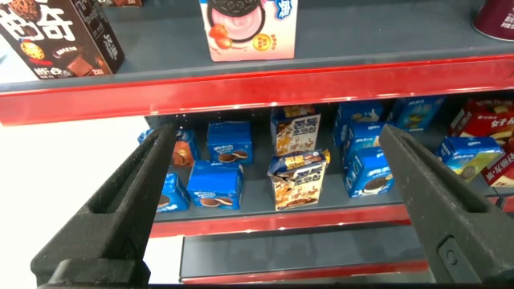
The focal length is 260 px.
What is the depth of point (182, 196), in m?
0.584
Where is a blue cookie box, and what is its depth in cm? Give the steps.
Pixel: (229, 135)
Edge pixels: (208, 142), (251, 142)
Span in the image = 251 − 208 = 43 px
True span ≈ 10.4 cm
Depth = focal length × true span / span in the image = 260 × 10.4 / 43 = 62.9 cm
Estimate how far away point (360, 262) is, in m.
0.912
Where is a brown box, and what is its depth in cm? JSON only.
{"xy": [58, 33], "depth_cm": 24.8}
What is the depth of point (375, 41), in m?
0.307
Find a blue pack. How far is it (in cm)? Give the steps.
Pixel: (214, 185)
Edge pixels: (213, 206), (217, 162)
Span in the image = √((217 − 213)² + (206 − 162)²) = 44 px
True span ≈ 10.2 cm
Depth = focal length × true span / span in the image = 260 × 10.2 / 44 = 60.3 cm
